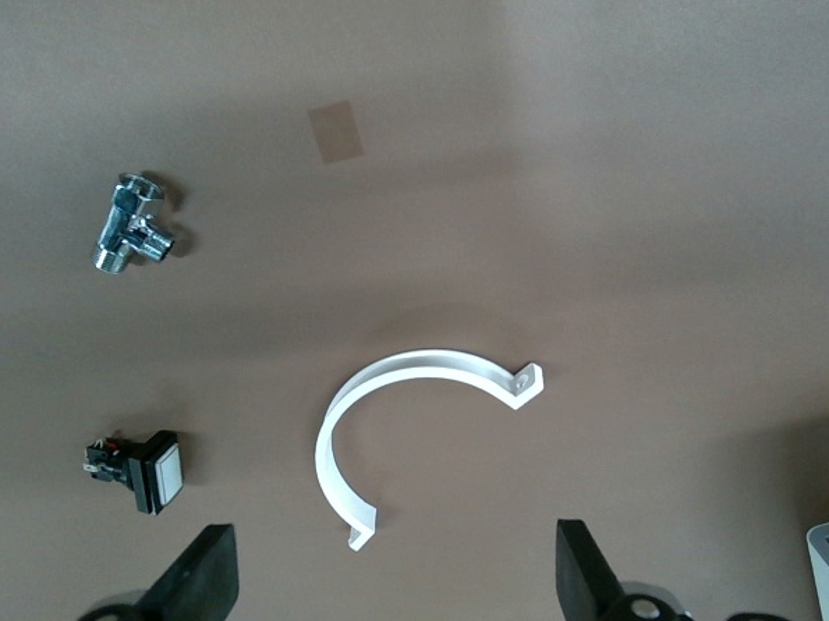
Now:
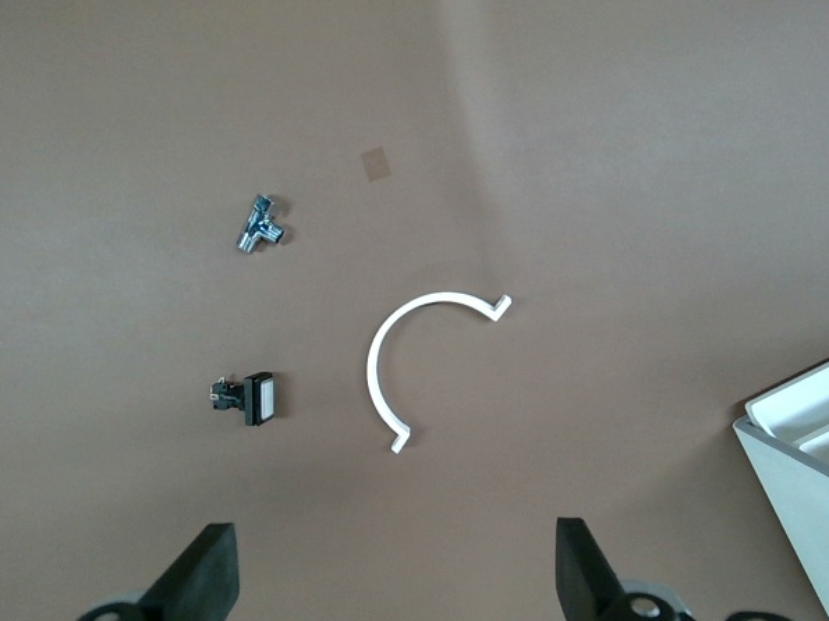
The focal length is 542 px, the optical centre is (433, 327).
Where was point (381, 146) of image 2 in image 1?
[347, 99]
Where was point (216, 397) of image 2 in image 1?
[93, 468]
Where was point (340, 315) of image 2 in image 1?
[276, 367]
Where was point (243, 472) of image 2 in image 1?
[147, 541]
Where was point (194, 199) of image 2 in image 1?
[5, 166]
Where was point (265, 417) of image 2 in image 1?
[166, 500]
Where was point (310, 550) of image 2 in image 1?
[243, 620]
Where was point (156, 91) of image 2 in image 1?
out of view
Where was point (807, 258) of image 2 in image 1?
out of view
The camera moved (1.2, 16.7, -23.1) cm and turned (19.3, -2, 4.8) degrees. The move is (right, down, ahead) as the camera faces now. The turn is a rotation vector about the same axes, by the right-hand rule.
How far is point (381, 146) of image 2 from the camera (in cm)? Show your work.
Match in image 1: (347, 99)
Lens distortion: small
Without the rotation = (347, 99) rotated by (-19.3, 2, -4.8) degrees = (362, 301)
Parallax in y = 301 − 146 = 155 px
Pixels from centre = 301 − 327 = -26 px
Depth = (focal length × move down − pixels from centre × move ahead) ÷ parallax = (542 × 16.7 − (-26) × (-23.1)) ÷ 155 = (9051.4 − 600.6) ÷ 155 = 8450.8 ÷ 155 = 54.5 cm
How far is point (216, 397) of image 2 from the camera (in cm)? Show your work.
Match in image 1: (93, 468)
Lens distortion: small
Without the rotation = (93, 468) rotated by (-19.3, 2, -4.8) degrees = (86, 719)
Parallax in y = 719 − 397 = 322 px
Pixels from centre = 719 − 327 = 392 px
Depth = (focal length × move down − pixels from centre × move ahead) ÷ parallax = (542 × 16.7 − 392 × (-23.1)) ÷ 322 = (9051.4 − (-9055.2)) ÷ 322 = 18106.6 ÷ 322 = 56.2 cm
